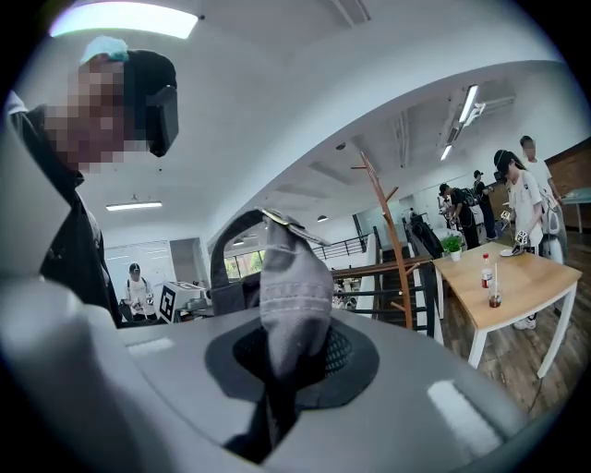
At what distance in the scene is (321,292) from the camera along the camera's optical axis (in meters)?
0.078

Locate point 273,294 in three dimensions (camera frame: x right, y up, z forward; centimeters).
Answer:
(-1.3, -3.4, 7.6)

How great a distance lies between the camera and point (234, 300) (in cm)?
11.7

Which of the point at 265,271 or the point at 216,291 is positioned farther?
the point at 216,291

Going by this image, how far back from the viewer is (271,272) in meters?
0.080

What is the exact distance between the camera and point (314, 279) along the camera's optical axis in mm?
79

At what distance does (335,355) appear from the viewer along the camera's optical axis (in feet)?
0.230

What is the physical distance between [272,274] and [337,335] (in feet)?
0.178

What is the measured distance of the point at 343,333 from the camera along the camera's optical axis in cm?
6.8

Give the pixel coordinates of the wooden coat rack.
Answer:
(397, 251)

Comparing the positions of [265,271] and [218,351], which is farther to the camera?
[265,271]

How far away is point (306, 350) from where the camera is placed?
7.6cm

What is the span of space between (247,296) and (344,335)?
8.9cm

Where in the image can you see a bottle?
(487,271)

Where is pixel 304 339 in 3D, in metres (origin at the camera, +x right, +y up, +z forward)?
(0.005, -0.064, 0.074)

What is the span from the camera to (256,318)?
76mm

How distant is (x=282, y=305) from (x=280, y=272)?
19mm

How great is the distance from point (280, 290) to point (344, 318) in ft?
0.158
